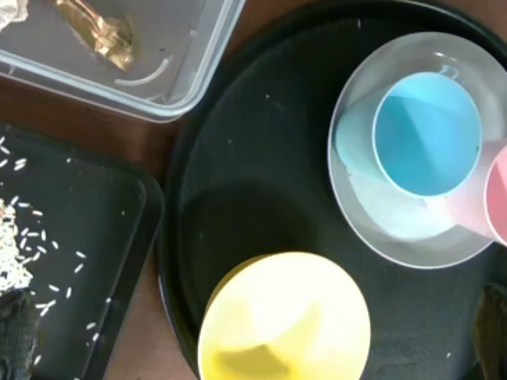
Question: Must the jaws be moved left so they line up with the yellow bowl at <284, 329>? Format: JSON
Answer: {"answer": false}

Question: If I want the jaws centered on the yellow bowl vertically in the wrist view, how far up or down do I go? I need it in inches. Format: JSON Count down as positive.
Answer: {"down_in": 7.9}

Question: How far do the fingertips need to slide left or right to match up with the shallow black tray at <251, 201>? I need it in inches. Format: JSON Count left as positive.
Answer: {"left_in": 0.3}

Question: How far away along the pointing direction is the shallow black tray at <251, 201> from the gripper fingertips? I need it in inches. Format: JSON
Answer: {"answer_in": 8.6}

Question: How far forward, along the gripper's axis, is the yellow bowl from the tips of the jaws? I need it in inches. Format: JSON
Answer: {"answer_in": 7.0}

